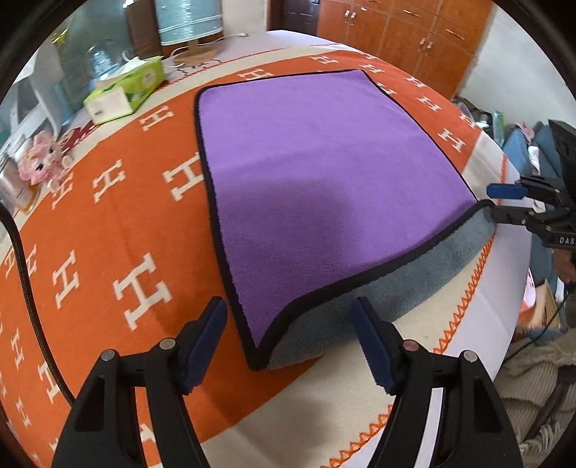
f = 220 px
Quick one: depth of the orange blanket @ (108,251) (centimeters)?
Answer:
15.2 cm
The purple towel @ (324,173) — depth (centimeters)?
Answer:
18.9 cm
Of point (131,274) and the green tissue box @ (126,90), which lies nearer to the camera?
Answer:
point (131,274)
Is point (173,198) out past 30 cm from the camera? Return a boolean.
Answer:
false
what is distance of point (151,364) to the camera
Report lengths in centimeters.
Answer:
5.7 cm
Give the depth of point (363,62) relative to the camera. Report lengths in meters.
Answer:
0.360 m
